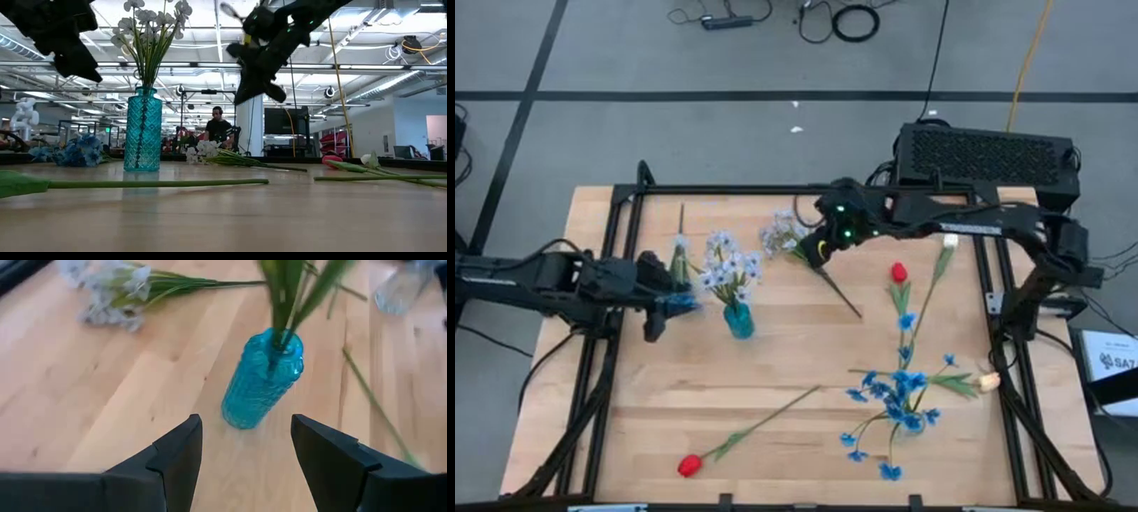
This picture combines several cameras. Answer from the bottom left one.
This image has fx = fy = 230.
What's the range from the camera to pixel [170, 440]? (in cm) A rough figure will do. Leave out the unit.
8
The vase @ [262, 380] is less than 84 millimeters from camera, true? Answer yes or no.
no
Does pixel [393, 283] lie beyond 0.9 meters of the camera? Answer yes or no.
no
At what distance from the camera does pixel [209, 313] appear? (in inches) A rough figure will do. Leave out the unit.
14
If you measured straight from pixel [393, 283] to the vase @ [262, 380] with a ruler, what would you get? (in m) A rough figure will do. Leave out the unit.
0.42
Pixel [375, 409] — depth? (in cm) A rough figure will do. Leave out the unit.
33
